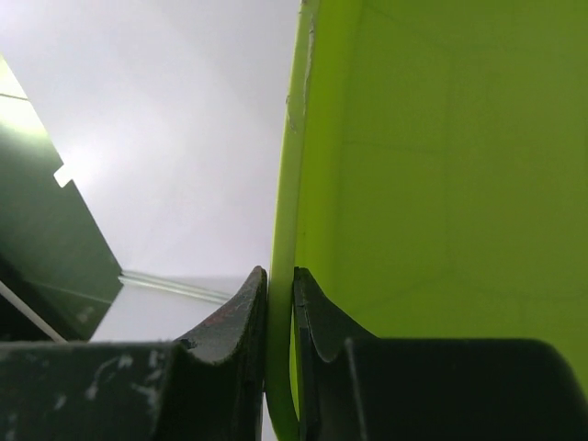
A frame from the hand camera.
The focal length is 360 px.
- What's the range from the camera to the spot at pixel x=447, y=163?
- 233 mm
- Distance, the spot at pixel x=447, y=163 to the spot at pixel x=168, y=409?
- 237 mm
- Compute the norm of the vector from the spot at pixel x=412, y=243 to the spot at pixel x=32, y=99.
- 835 mm
- Find which of the spot at pixel x=490, y=193 and the spot at pixel x=168, y=409 lies farther from the camera.
- the spot at pixel x=490, y=193
- In this picture, how far from the camera is the spot at pixel x=415, y=53?
- 245 mm
- What's the z-distance of the spot at pixel x=412, y=243 from the camera?
- 222 mm
- Tell me the distance from the viewpoint to the spot at pixel x=32, y=99.
- 729 mm
- depth from camera for the spot at pixel x=568, y=33
- 253 mm
